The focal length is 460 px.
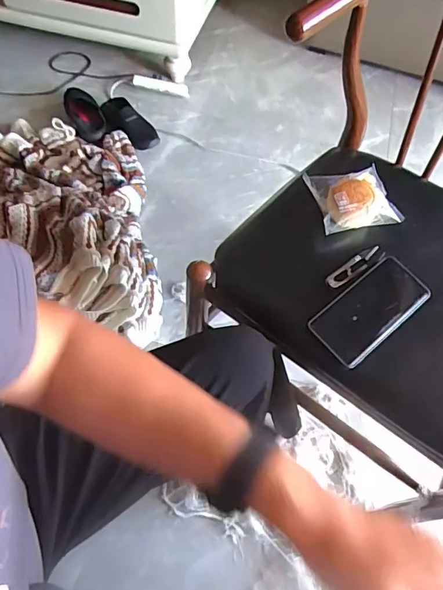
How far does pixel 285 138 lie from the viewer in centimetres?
131.7

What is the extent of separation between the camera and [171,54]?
49.39 inches

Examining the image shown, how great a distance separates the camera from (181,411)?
0.302m

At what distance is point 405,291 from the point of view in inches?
23.22

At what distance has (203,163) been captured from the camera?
122.5 cm

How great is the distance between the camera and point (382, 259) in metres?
0.615

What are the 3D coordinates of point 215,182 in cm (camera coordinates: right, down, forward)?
(-1.5, -29.5, 122.0)

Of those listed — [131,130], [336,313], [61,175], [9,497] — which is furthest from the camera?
[131,130]

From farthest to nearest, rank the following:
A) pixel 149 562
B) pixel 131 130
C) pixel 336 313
pixel 131 130 > pixel 149 562 > pixel 336 313

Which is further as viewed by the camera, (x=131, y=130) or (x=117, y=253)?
(x=131, y=130)

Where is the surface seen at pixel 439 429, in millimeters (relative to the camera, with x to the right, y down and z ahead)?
(255, 157, 540)

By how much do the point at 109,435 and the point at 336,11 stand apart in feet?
1.721

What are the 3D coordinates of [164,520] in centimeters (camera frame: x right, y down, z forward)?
(-10.2, 40.3, 82.6)

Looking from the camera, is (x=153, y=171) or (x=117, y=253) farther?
(x=153, y=171)

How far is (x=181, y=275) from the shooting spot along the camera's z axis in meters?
1.082

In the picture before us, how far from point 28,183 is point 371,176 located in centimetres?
77.9

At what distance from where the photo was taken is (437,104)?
1416 millimetres

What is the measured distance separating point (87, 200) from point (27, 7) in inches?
25.91

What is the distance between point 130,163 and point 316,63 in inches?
30.67

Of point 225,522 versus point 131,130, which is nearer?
point 225,522

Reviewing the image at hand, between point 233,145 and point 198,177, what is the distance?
17.6 centimetres

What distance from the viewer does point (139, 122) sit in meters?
1.217

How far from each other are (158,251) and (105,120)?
394 mm
